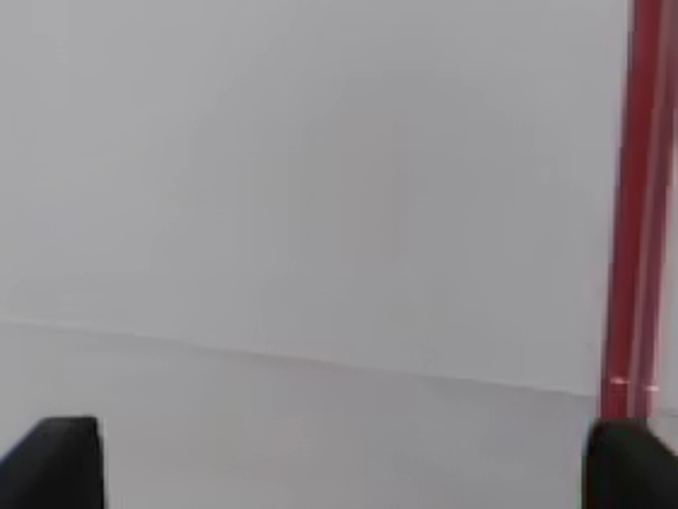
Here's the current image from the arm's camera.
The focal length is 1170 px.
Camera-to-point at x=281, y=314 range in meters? 0.250
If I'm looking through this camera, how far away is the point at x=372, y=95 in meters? 0.237
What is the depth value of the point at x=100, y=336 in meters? 0.252
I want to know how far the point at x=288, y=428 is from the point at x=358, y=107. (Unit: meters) 0.071
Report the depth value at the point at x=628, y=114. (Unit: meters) 0.236
